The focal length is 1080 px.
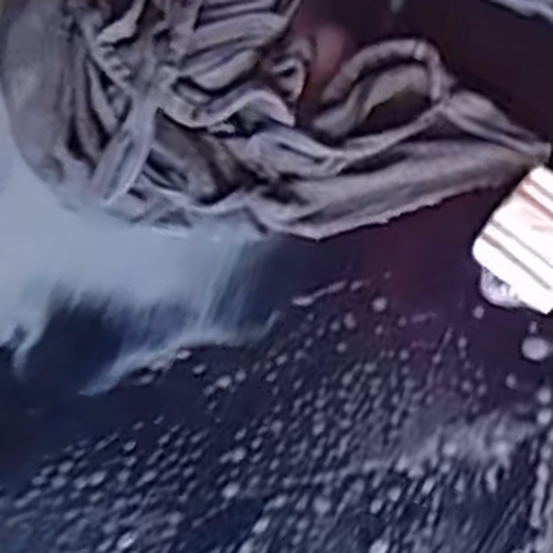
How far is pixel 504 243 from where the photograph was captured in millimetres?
448

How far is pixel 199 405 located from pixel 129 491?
42 millimetres

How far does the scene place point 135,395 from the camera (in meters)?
0.436

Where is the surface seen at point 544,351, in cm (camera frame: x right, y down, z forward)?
(11.2, 3.1, 44.6)

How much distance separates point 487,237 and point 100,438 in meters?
0.177

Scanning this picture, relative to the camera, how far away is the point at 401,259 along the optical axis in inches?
17.92

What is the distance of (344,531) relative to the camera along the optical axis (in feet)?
1.391

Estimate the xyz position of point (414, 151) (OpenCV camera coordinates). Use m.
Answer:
(0.060, -0.054, 0.464)

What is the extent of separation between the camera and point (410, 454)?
1.418ft

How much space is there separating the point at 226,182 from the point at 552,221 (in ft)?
0.452

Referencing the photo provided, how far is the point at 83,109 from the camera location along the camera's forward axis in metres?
0.433

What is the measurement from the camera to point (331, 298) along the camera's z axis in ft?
1.476

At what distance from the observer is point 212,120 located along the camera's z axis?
0.440 meters

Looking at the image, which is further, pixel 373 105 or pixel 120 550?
pixel 373 105

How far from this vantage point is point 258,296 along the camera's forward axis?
44.9 centimetres

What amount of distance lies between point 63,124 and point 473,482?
217 millimetres

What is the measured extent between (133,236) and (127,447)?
86 millimetres

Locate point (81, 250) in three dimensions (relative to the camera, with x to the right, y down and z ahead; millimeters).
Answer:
(-81, -11, 451)

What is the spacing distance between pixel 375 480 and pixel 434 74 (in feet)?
0.580
